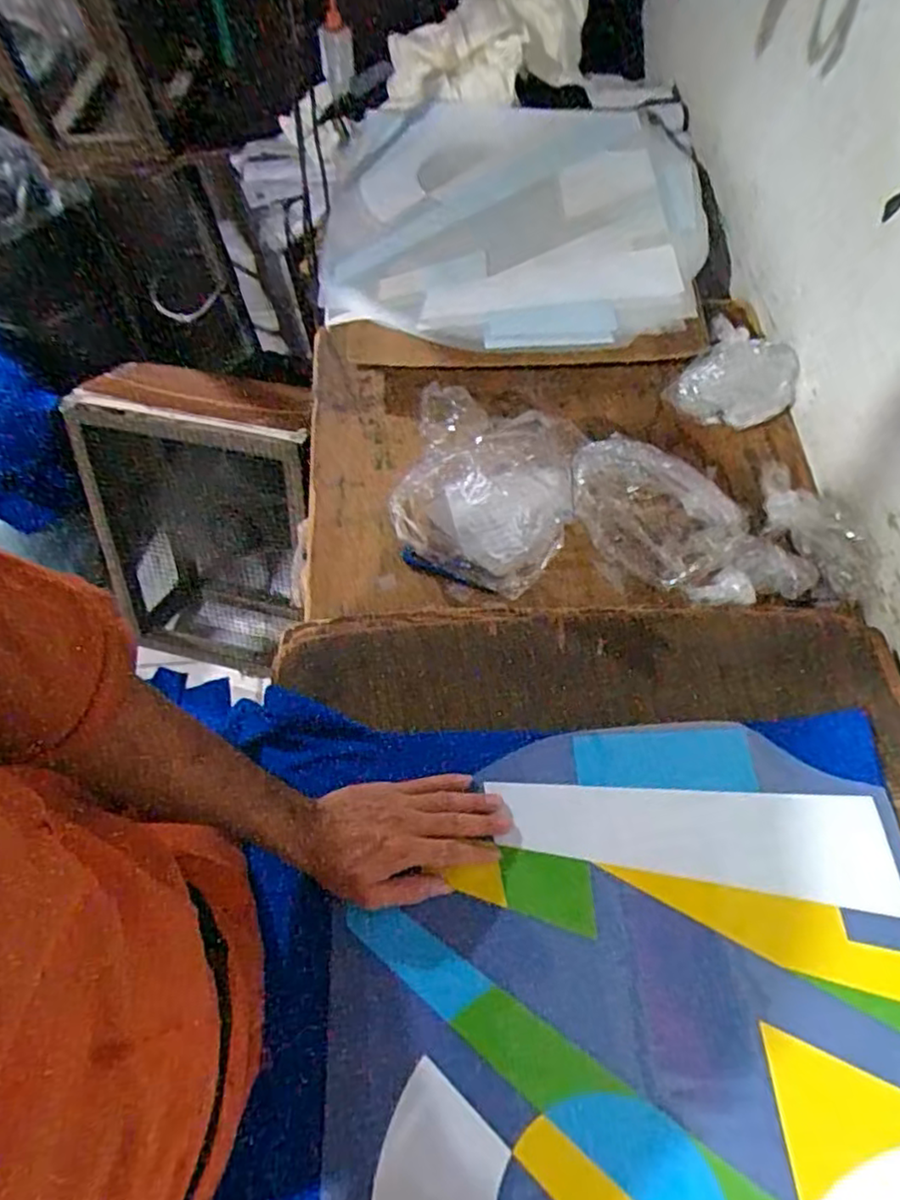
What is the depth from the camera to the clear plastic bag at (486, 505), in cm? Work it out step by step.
Edges: (533, 409), (478, 588)
Actual size across the view: about 20.3 cm
Apparent size = sqrt((533 - 478)^2 + (588 - 409)^2) = 187 px
Focal length: about 670 px
Depth = focal length * actual size / apparent size = 670 * 20.3 / 187 = 72.7 cm
